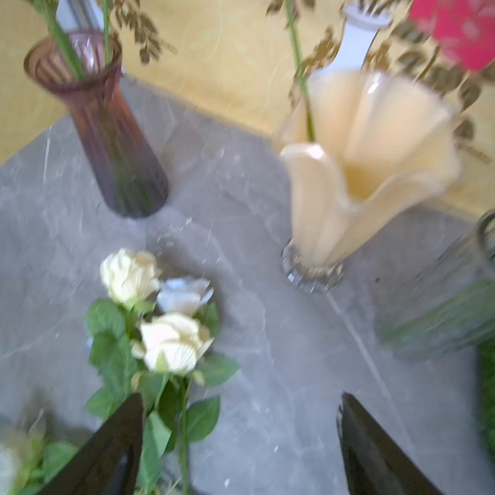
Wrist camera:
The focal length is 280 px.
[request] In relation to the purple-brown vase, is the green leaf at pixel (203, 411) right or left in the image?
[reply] Right
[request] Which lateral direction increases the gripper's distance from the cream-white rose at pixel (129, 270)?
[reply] Right
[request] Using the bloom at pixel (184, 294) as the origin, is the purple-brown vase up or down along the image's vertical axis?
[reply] Up
